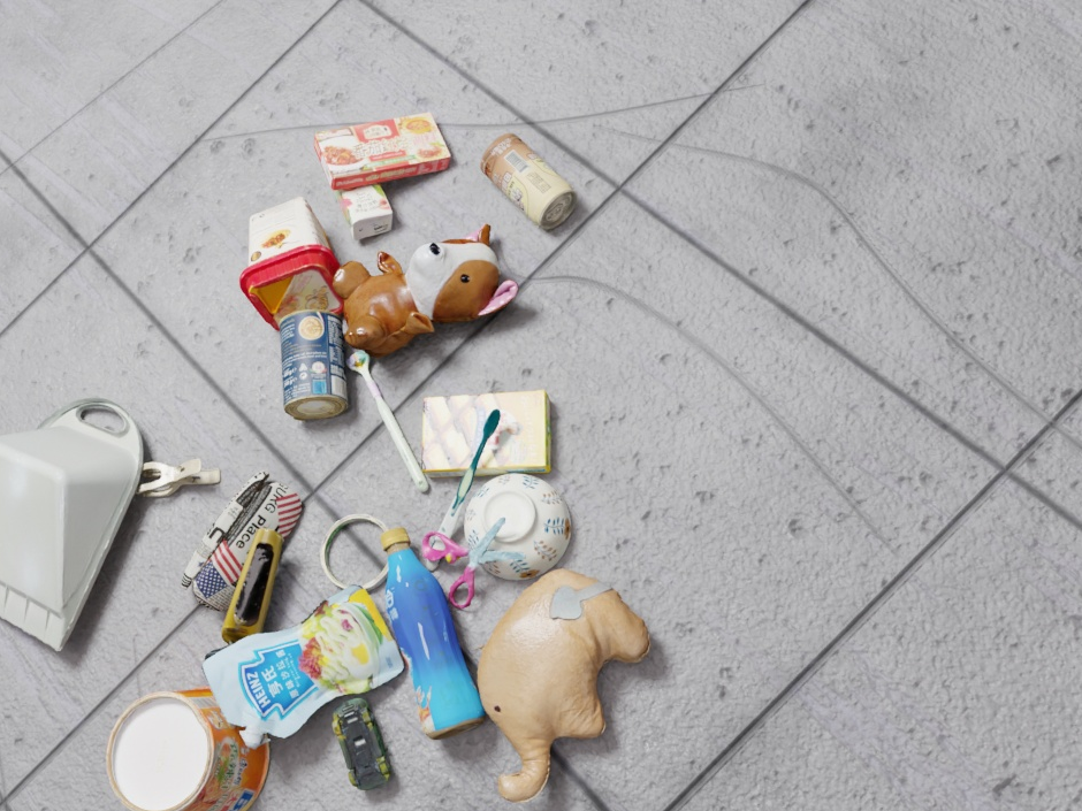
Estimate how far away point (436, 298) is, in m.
1.132
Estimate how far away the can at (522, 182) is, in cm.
122.8
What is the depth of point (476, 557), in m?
1.082
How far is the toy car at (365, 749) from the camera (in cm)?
108.7
